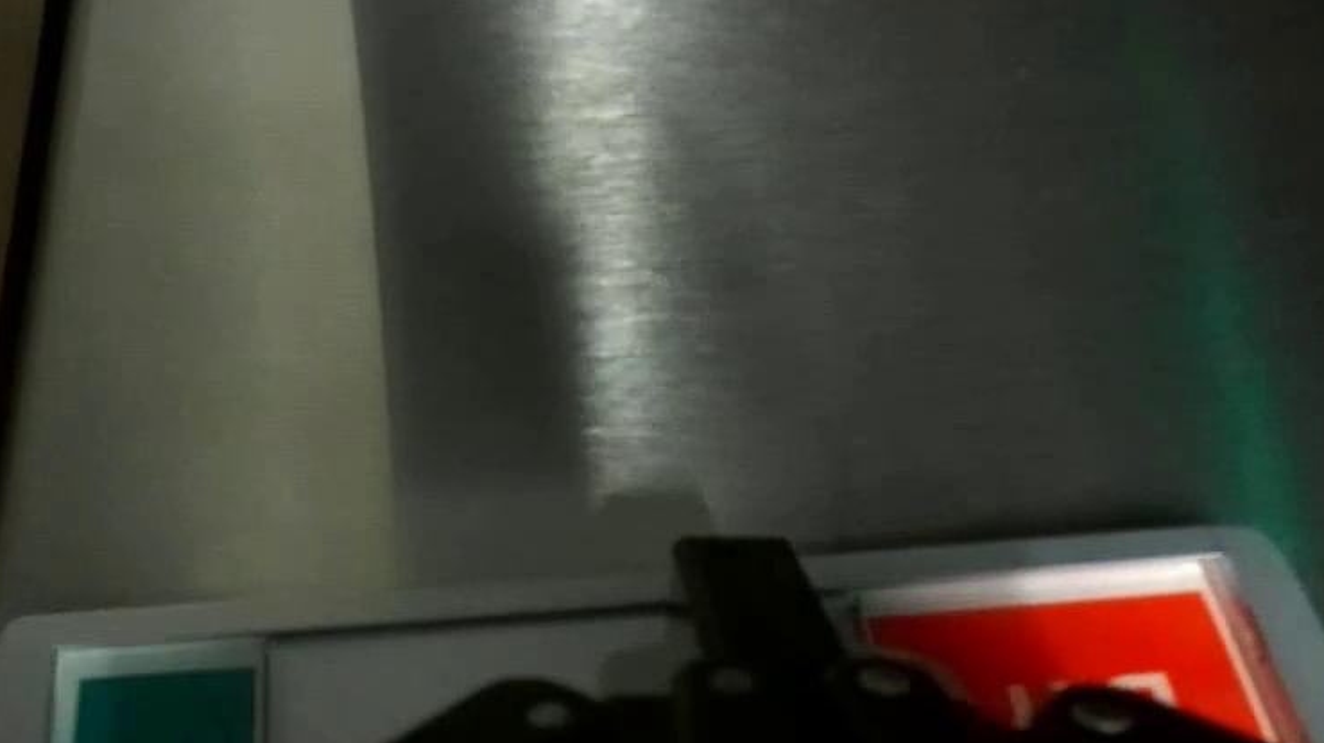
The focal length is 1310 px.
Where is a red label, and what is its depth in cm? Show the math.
Location: (1136, 641)
Opposite edges: (875, 643), (1239, 669)
Span in pixels = √((1239 − 875)² + (669 − 643)²) = 365 px
Physical span ≈ 4.9 cm
Distance = focal length × physical span / span in pixels = 1310 × 4.9 / 365 = 17.6 cm
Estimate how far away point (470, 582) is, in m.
0.186
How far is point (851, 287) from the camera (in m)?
0.221
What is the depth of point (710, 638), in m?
0.141
